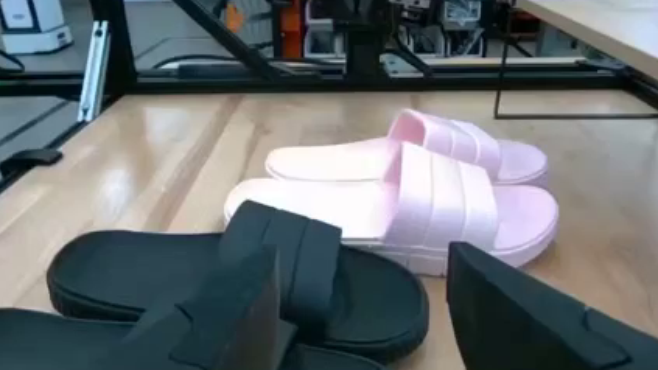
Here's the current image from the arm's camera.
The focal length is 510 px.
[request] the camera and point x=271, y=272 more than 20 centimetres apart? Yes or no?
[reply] no
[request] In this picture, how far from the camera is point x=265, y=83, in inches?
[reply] 28.2
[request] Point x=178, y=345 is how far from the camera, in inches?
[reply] 2.5
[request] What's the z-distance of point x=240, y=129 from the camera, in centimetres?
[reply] 60.0
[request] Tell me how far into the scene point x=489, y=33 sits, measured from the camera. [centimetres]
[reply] 217.2
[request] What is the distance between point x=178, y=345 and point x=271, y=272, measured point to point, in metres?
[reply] 0.029
